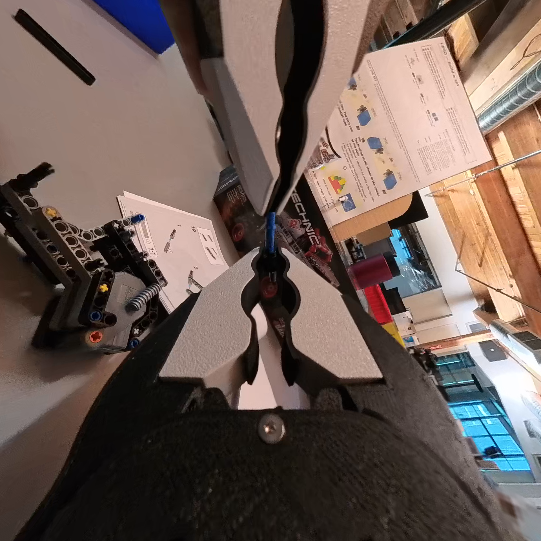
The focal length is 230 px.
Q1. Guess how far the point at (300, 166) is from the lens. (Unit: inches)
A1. Looks like 4.1 in.

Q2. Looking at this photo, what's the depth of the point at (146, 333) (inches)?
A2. 7.1 in from the camera.

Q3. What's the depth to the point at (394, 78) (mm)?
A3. 449 mm from the camera.

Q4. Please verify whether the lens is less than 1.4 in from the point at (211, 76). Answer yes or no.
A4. No.

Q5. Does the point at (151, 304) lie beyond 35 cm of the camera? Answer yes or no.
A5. No.

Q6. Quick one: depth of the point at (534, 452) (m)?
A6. It's roughly 4.714 m from the lens.

